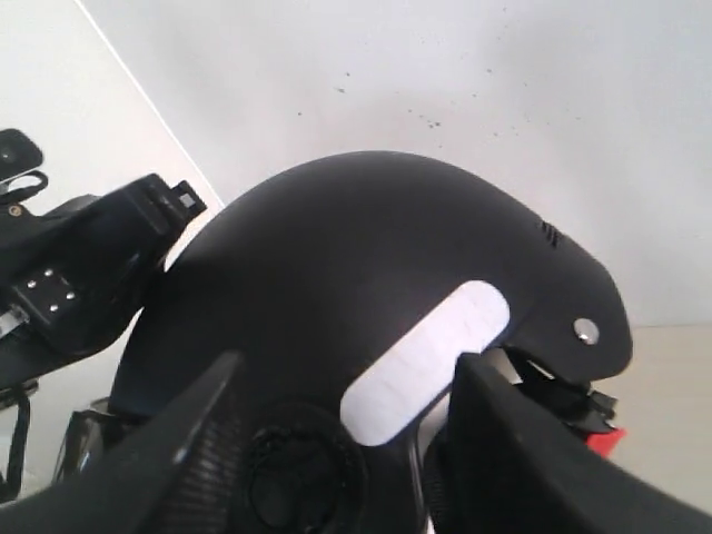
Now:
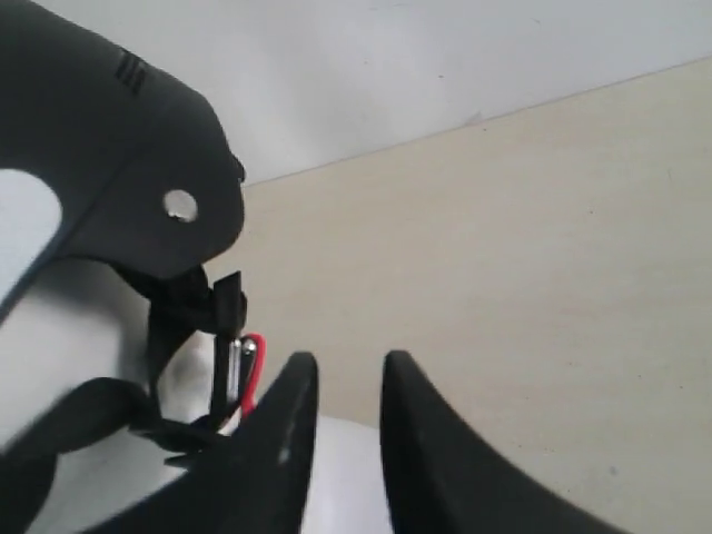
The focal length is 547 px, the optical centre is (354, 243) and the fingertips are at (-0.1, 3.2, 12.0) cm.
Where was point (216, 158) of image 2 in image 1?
[612, 303]
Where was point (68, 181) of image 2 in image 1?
[514, 296]
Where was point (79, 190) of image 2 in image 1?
[520, 303]
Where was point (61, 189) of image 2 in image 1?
[510, 300]
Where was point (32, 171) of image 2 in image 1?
[493, 284]
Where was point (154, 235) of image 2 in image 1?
[565, 347]
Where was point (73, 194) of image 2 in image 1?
[517, 304]
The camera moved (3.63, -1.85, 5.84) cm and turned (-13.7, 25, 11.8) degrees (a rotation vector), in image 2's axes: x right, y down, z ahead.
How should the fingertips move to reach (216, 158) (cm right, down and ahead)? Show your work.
Match in image 1: (612, 303)
Lens distortion: small
Without the rotation = (612, 303) rotated by (13.7, -25, -11.8) degrees = (351, 145)
Disparity in x = 351 - 216 = 135 px
Pixels from centre = 351 - 354 = -3 px
Depth = (focal length * move right - pixels from centre * move ahead) / disparity = (547 * 3.63 - (-3) * 5.84) / 135 = (1985.61 - (-17.52)) / 135 = 2003.13 / 135 = 14.8 cm
Right of the camera = (x - centre x) * depth / focal length = (216 - 354) * 14.8 / 547 = -3.7 cm
Down from the camera = (y - centre y) * depth / focal length = (158 - 243) * 14.8 / 547 = -2.3 cm
Offset = (right, down, depth) - fingertips = (-3.7, -2.3, 14.8) - (-0.1, 3.2, 12.0) = (-3.6, -5.5, 2.8) cm
Between the fingers? no
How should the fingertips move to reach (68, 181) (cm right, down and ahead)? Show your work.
Match in image 1: (514, 296)
Lens distortion: small
Without the rotation = (514, 296) rotated by (13.7, -25, -11.8) degrees = (265, 155)
Disparity in x = 265 - 68 = 197 px
Pixels from centre = 265 - 354 = -89 px
Depth = (focal length * move right - pixels from centre * move ahead) / disparity = (547 * 3.63 - (-89) * 5.84) / 197 = (1985.61 - (-519.76)) / 197 = 2505.37 / 197 = 12.7 cm
Right of the camera = (x - centre x) * depth / focal length = (68 - 354) * 12.7 / 547 = -6.6 cm
Down from the camera = (y - centre y) * depth / focal length = (181 - 243) * 12.7 / 547 = -1.4 cm
Offset = (right, down, depth) - fingertips = (-6.6, -1.4, 12.7) - (-0.1, 3.2, 12.0) = (-6.5, -4.6, 0.7) cm
Between the fingers? no
